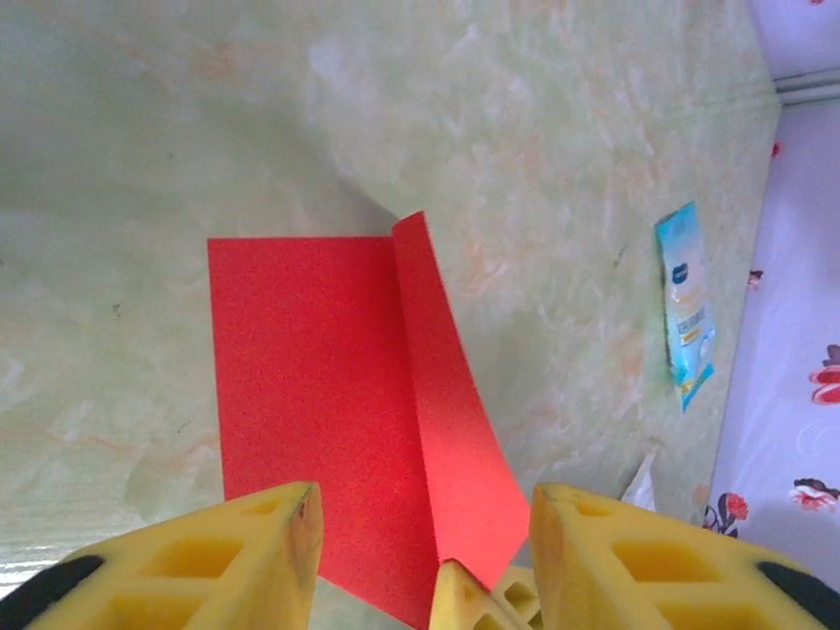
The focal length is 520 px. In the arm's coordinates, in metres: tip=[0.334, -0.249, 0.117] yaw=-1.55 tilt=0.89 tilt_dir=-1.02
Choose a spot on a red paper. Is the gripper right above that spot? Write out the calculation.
Red paper: pixel (348, 394)
Spot straight below the gripper: (195, 382)
Error right in the image ≈ 0.061 m
Error up in the image ≈ -0.014 m
Image right, in the arm's axes = (cos(yaw), sin(yaw)) = (cos(-1.55), sin(-1.55)) = (0.021, -1.000)
Image up, in the arm's axes = (-sin(yaw), cos(yaw)) = (1.000, 0.021)
Move = error right × image right + error up × image up = 0.061 × (0.021, -1.000) + (-0.014) × (1.000, 0.021) = (-0.013, -0.061) m
Goal = tip + move = (0.334, -0.249) + (-0.013, -0.061) = (0.321, -0.310) m
Distance to move = √((-0.013)² + (-0.061)²) = 0.062 m
Lined up (within 0.02 m)? 0.062 ≥ 0.02, so no
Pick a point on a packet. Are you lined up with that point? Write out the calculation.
Packet: pixel (689, 322)
Spot straight below the gripper: (195, 382)
Error right in the image ≈ 0.414 m
Error up in the image ≈ -0.013 m (measured parallel to the ground, though from here the point appears above the landing spot)
Image right, in the arm's axes = (cos(yaw), sin(yaw)) = (cos(-1.55), sin(-1.55)) = (0.021, -1.000)
Image up, in the arm's axes = (-sin(yaw), cos(yaw)) = (1.000, 0.021)
Move = error right × image right + error up × image up = 0.414 × (0.021, -1.000) + (-0.013) × (1.000, 0.021) = (-0.004, -0.414) m
Goal = tip + move = (0.334, -0.249) + (-0.004, -0.414) = (0.330, -0.663) m
Distance to move = √((-0.004)² + (-0.414)²) = 0.414 m
Lined up (within 0.02 m)? 0.414 ≥ 0.02, so no
